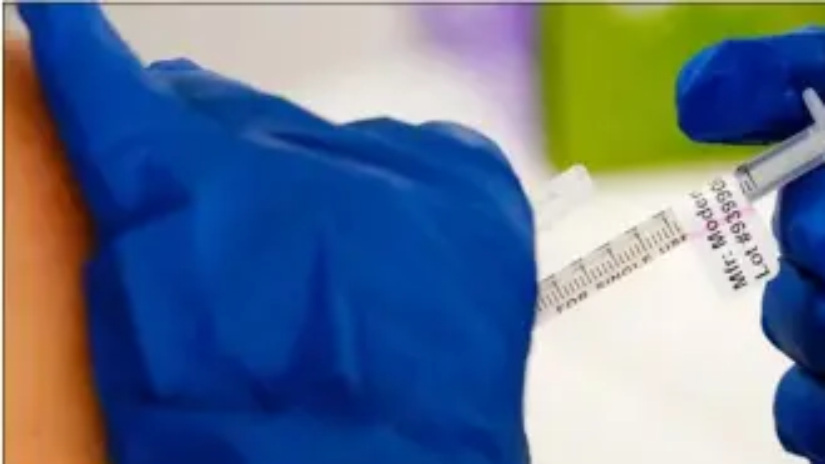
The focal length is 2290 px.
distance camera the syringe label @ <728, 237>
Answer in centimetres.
50.5 cm
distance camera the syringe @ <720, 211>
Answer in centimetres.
50.5 cm
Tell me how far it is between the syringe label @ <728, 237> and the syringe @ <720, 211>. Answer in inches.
0.2 in
